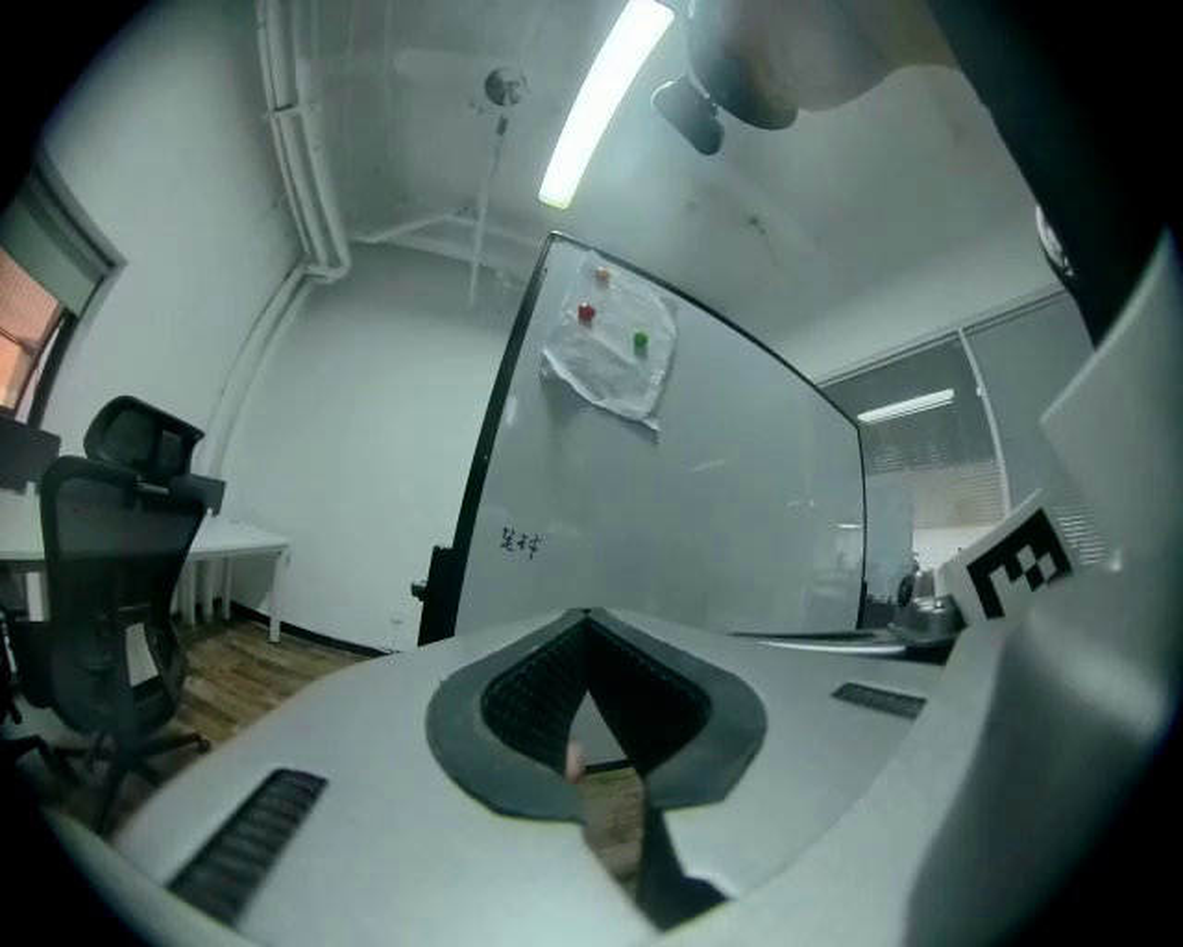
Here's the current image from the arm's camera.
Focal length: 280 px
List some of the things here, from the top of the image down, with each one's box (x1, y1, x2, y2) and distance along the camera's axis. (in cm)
- whiteboard: [453, 235, 865, 634]; 47.8 cm
- white paper sheet: [542, 253, 677, 431]; 42.5 cm

